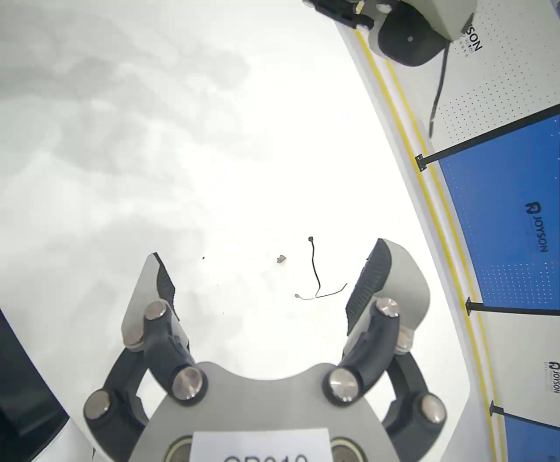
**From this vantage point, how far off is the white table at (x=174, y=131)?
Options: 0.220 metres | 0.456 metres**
0.220 metres

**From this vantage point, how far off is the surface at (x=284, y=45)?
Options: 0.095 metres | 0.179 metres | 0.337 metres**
0.337 metres

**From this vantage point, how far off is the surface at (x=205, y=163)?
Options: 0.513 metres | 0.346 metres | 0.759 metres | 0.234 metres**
0.234 metres

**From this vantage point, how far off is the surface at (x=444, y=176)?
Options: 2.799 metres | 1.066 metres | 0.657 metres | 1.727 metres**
1.727 metres

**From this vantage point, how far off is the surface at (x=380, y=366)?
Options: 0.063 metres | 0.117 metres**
0.063 metres

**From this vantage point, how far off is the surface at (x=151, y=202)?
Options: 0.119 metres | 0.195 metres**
0.195 metres

